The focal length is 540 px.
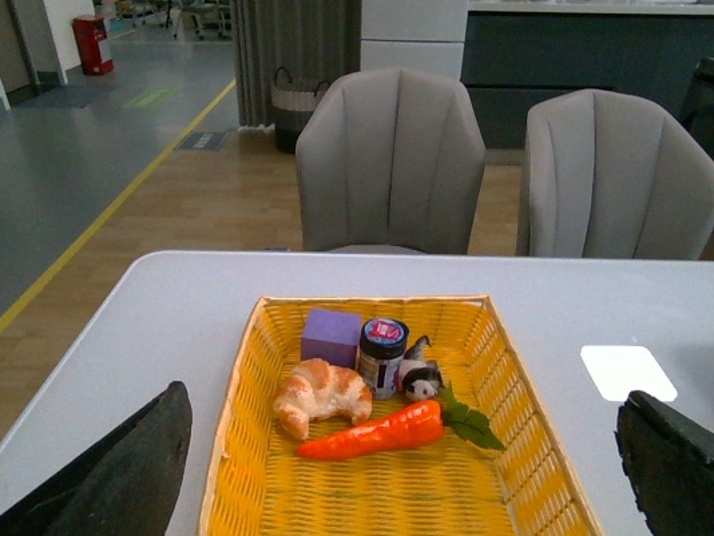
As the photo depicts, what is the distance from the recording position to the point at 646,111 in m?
1.06

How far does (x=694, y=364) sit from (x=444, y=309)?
32.1 centimetres

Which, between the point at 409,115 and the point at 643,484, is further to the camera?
the point at 409,115

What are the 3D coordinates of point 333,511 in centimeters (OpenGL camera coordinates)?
(-2.0, -21.0, -45.0)

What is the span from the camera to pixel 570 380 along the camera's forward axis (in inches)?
24.45

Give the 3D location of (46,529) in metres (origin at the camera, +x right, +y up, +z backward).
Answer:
(-0.038, -0.032, -0.062)

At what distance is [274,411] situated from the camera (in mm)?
515

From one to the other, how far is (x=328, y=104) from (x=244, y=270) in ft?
1.45

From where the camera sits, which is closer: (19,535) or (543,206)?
(19,535)

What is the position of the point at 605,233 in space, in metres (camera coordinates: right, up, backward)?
(0.509, 0.071, -1.099)

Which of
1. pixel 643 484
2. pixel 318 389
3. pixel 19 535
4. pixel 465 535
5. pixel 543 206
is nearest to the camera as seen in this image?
pixel 19 535

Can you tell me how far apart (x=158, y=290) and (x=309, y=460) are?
1.337ft

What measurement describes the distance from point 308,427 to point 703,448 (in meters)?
0.46

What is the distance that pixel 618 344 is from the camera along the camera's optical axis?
2.260ft

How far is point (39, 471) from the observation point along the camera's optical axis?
49.3 cm

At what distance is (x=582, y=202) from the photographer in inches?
42.47

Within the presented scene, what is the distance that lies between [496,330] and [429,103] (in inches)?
25.74

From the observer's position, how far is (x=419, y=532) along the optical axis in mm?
435

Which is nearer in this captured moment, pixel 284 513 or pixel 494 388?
pixel 284 513

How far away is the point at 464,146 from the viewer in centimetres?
108.6

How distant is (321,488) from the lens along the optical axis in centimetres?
46.9

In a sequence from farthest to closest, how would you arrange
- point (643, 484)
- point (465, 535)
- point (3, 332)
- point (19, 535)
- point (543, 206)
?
point (3, 332)
point (543, 206)
point (465, 535)
point (643, 484)
point (19, 535)

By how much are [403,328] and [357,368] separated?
6.4 cm
